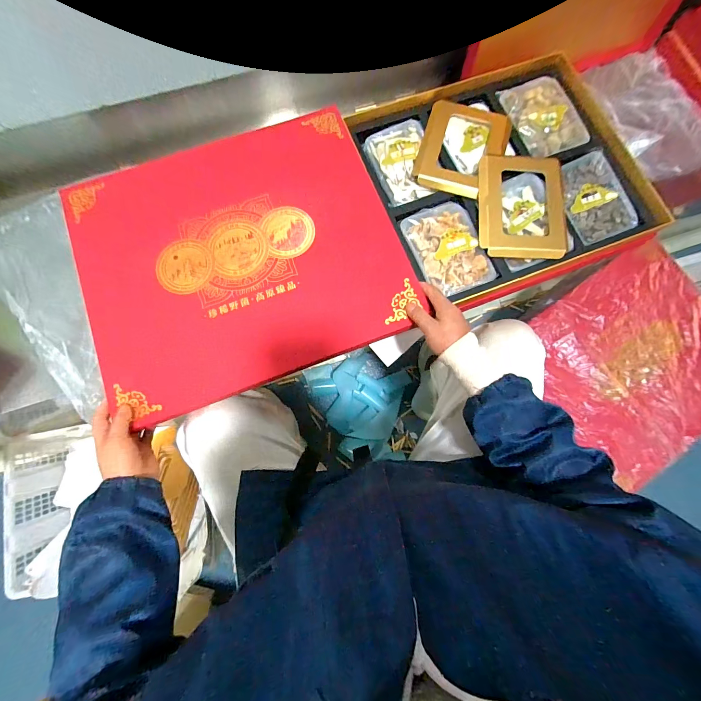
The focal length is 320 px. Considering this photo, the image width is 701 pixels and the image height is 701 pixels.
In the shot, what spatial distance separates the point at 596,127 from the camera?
0.634 metres

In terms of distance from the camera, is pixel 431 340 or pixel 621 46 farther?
pixel 621 46

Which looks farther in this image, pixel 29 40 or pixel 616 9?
pixel 616 9

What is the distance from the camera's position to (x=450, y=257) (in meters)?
0.562

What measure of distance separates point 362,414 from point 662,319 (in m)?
0.750

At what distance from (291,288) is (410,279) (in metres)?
0.181

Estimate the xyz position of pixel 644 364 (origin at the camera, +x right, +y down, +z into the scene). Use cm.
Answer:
(66.2, 3.1, 71.8)

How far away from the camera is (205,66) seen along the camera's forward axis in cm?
64.8

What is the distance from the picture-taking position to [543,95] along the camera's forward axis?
634 mm

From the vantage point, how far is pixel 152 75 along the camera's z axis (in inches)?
24.38

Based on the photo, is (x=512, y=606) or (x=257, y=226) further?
(x=257, y=226)

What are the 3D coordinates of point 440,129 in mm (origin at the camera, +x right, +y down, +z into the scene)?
(170, -419, 606)

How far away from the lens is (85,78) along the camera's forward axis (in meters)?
0.571

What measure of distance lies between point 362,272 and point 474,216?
0.858 feet

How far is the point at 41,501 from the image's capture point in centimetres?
77.8

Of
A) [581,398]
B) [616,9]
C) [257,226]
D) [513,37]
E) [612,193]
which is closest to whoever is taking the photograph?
[257,226]

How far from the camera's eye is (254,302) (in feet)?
1.559

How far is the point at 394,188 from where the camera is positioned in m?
0.604

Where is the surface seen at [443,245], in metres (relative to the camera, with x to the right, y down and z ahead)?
(0.163, -0.185, 0.560)

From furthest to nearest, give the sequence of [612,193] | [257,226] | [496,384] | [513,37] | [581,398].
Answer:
[513,37], [581,398], [612,193], [257,226], [496,384]

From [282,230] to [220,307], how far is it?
0.504ft

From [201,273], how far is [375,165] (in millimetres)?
377

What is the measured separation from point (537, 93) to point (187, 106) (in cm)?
72.7
